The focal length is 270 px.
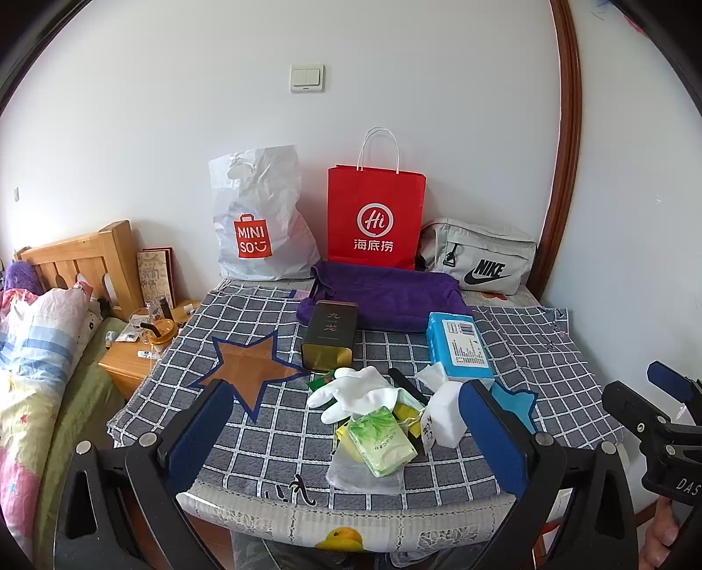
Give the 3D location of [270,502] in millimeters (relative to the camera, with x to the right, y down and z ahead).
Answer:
(-89, 230, 243)

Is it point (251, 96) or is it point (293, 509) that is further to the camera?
point (251, 96)

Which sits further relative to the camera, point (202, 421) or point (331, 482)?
point (331, 482)

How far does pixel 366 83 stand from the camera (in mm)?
522

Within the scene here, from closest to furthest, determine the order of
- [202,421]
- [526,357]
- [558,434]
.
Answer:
1. [202,421]
2. [558,434]
3. [526,357]

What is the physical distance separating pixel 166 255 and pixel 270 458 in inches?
30.82

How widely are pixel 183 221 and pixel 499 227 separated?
1.005 meters

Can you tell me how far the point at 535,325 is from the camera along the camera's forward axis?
22.05 inches

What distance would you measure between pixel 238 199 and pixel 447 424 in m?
0.557

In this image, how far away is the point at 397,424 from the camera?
295mm

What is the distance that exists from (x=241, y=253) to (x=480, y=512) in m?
0.663

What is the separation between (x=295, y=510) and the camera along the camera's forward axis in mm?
240

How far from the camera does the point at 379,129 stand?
0.593m

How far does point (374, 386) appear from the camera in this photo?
367 millimetres

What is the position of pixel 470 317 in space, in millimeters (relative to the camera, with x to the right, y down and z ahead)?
(236, 24, 480)

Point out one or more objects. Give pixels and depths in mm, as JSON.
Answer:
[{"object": "green tissue packet", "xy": [382, 441], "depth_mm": 277}, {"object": "white plastic shopping bag", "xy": [259, 224], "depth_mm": 536}, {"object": "grey waist bag", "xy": [478, 257], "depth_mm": 634}, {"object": "white glove", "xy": [356, 393], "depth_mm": 344}, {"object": "blue tissue pack", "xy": [459, 347], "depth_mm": 407}, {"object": "red paper bag", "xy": [375, 219], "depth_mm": 615}]

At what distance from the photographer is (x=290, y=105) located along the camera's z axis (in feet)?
1.820

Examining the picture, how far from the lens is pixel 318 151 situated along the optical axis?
0.628 m
